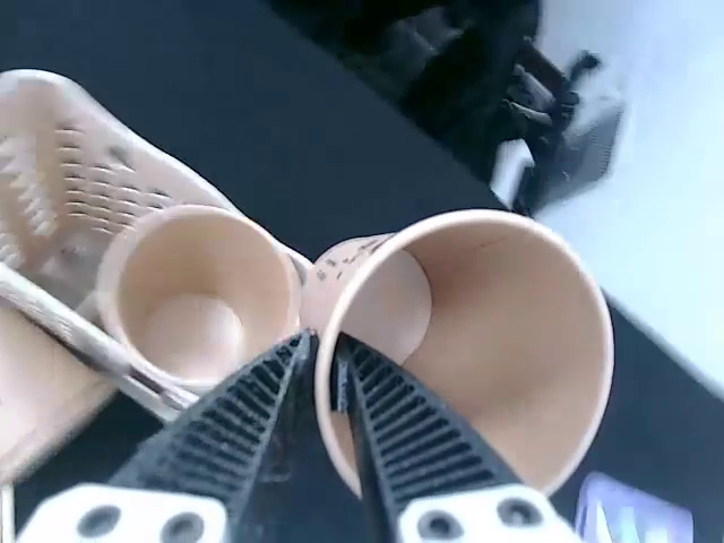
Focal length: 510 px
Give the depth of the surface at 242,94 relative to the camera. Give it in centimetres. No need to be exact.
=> 42 centimetres from the camera.
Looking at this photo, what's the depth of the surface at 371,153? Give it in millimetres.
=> Close to 455 millimetres.
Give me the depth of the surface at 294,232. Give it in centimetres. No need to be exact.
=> The surface at 294,232 sits about 40 centimetres away.
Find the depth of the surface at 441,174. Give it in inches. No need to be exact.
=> 19 inches from the camera.
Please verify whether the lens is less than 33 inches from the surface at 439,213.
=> yes
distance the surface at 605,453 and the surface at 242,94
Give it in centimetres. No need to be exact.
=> The distance is about 45 centimetres.
